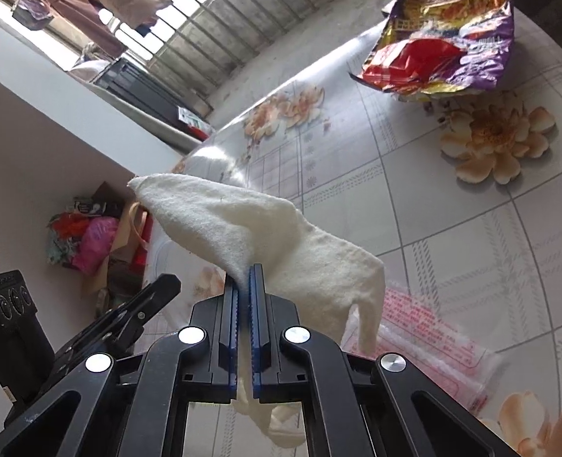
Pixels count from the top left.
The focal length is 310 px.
The distance from the pink-printed plastic wrapper at 433,331 to the surface at 299,16 is 2.311 meters.
The estimated depth of the pink-printed plastic wrapper at 433,331 from the camera is 0.190 meters.
The z-distance from the camera to the surface at 122,61 is 1.431 meters.
The distance from the camera to the surface at 299,16 is 1.837 meters.
